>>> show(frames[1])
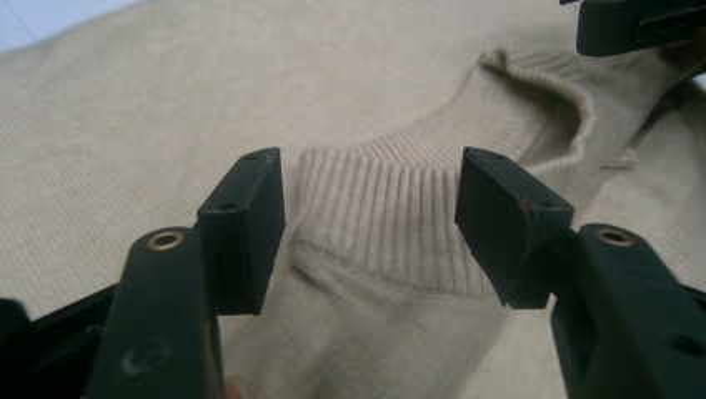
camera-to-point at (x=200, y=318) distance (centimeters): 5
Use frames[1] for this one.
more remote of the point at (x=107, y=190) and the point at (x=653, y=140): point at (x=653, y=140)
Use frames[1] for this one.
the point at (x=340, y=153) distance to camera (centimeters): 14
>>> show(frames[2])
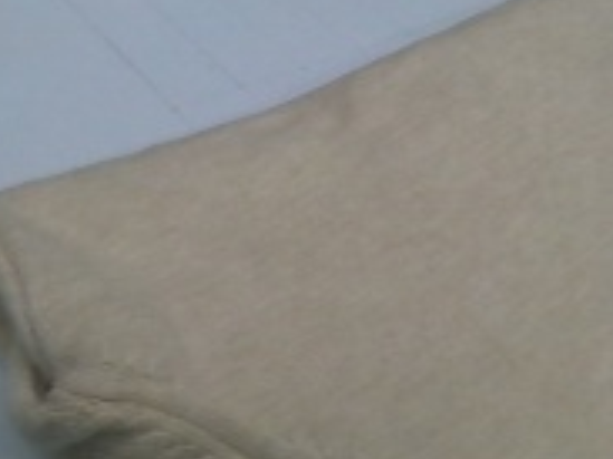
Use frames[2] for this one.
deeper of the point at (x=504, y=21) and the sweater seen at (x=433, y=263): point at (x=504, y=21)
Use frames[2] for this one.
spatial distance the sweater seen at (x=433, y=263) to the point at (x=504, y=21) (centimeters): 12
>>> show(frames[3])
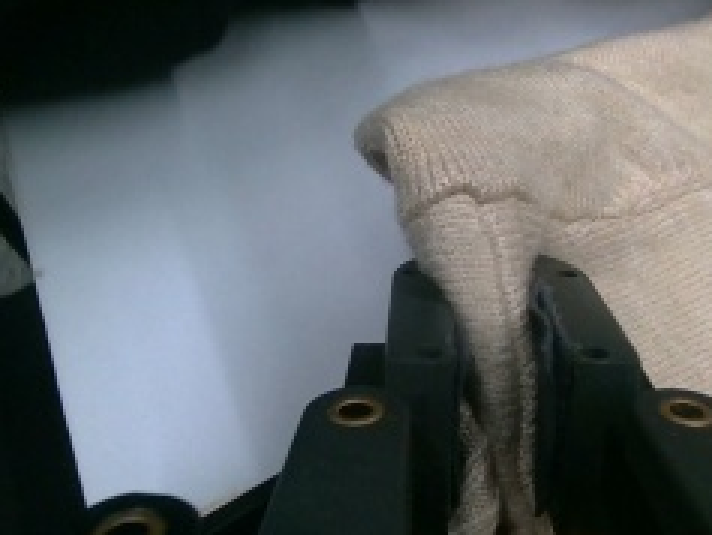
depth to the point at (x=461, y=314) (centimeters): 9
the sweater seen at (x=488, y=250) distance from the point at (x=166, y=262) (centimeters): 7
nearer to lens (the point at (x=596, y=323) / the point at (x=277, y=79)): point at (x=596, y=323)
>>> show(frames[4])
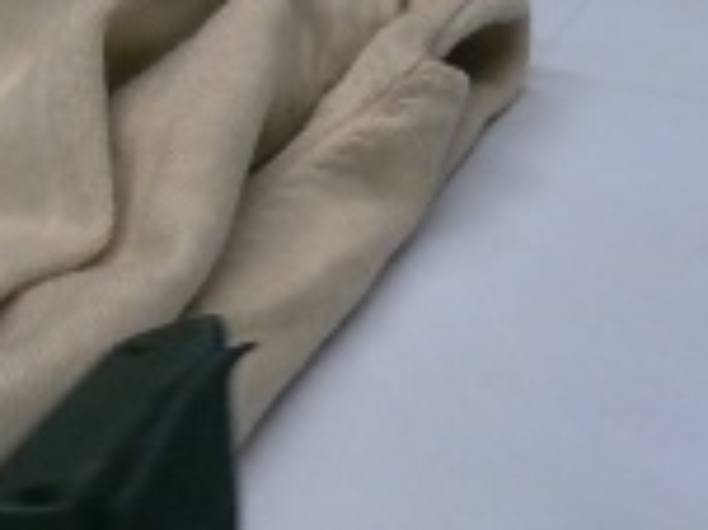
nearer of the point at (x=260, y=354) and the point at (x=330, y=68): point at (x=260, y=354)
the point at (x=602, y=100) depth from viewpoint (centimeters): 29
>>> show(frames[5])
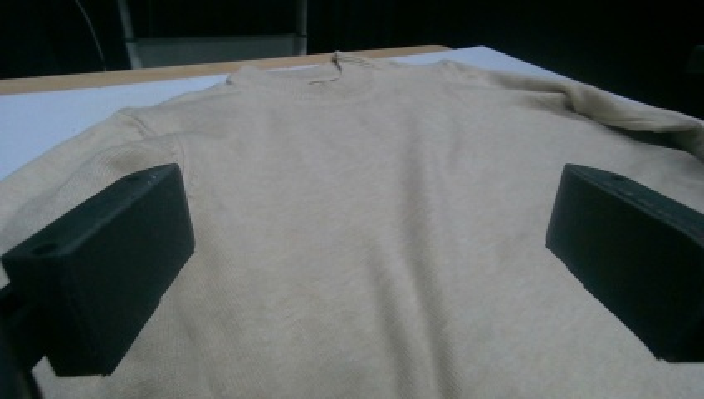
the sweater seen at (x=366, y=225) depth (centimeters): 22
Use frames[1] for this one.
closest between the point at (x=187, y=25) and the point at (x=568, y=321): point at (x=568, y=321)
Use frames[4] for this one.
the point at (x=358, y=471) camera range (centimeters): 18
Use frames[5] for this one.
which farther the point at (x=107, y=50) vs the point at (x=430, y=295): point at (x=107, y=50)
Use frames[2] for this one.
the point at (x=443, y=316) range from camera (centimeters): 19
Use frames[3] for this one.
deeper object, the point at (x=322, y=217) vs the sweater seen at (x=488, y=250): point at (x=322, y=217)
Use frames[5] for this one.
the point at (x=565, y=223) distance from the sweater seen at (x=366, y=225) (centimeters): 14
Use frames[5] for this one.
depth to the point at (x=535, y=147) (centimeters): 33
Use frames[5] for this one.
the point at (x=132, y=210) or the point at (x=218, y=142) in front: point at (x=132, y=210)
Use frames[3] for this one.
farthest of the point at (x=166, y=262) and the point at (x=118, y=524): point at (x=166, y=262)
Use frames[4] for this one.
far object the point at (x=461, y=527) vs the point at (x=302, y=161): point at (x=302, y=161)
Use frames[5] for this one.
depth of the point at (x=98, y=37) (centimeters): 133
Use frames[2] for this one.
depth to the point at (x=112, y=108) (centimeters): 26
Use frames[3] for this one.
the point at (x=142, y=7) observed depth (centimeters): 15
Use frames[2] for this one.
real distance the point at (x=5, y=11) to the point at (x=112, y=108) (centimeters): 8
